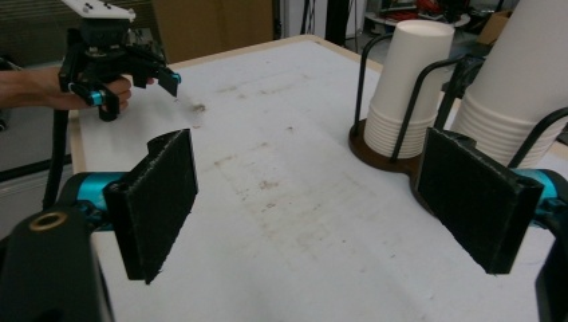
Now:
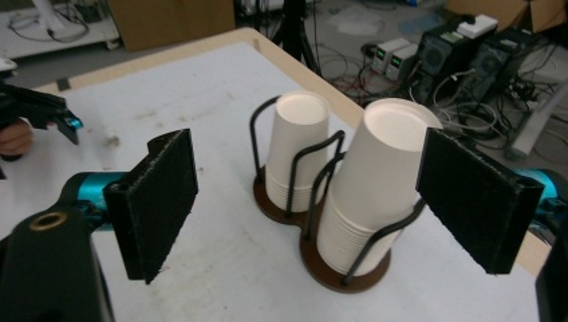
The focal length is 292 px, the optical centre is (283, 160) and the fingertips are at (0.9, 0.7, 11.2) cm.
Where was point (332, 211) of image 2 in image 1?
[476, 113]
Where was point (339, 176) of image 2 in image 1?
[486, 71]
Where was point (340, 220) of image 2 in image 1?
[488, 120]
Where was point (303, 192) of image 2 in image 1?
[418, 128]
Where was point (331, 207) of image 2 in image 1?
[474, 109]
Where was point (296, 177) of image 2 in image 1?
[415, 107]
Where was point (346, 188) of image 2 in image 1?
[495, 81]
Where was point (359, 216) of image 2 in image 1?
[517, 108]
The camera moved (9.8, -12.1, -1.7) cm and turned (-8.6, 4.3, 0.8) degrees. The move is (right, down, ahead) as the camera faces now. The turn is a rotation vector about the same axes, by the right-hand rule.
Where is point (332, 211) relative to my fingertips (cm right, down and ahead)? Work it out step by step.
In image 1: (476, 113)
Lens distortion: small
Corrected for the turn = (476, 113) rotated by (8.6, -4.3, -0.8) degrees = (451, 67)
Shift in y = 67 − 211 = -144 px
Pixels from centre = 67 − 160 = -93 px
Depth = (focal length × move down − pixels from centre × move ahead) ÷ shift = (292 × (-12.1) − (-93) × (-1.7)) ÷ (-144) = (-3533.2 − 158.1) ÷ (-144) = -3691.3 ÷ (-144) = 25.6 cm
Right of the camera = (x − centre x) × depth ÷ focal length = (332 − 283) × 25.6 ÷ 292 = 4.3 cm
Down from the camera = (y − centre y) × depth ÷ focal length = (211 − 160) × 25.6 ÷ 292 = 4.5 cm
Offset = (right, down, depth) − fingertips = (4.3, 4.5, 25.6) − (0.9, 0.7, 11.2) = (3.4, 3.8, 14.4) cm
Between the fingers? no
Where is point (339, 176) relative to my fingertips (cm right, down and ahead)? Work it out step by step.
In image 1: (486, 71)
Lens distortion: small
Corrected for the turn = (486, 71) rotated by (8.6, -4.3, -0.8) degrees = (464, 23)
Shift in y = 23 − 176 = -153 px
Pixels from centre = 23 − 160 = -137 px
Depth = (focal length × move down − pixels from centre × move ahead) ÷ shift = (292 × (-12.1) − (-137) × (-1.7)) ÷ (-153) = (-3533.2 − 232.9) ÷ (-153) = -3766.1 ÷ (-153) = 24.6 cm
Right of the camera = (x − centre x) × depth ÷ focal length = (339 − 283) × 24.6 ÷ 292 = 4.7 cm
Down from the camera = (y − centre y) × depth ÷ focal length = (176 − 160) × 24.6 ÷ 292 = 1.3 cm
Offset = (right, down, depth) − fingertips = (4.7, 1.3, 24.6) − (0.9, 0.7, 11.2) = (3.8, 0.6, 13.4) cm
Between the fingers? no
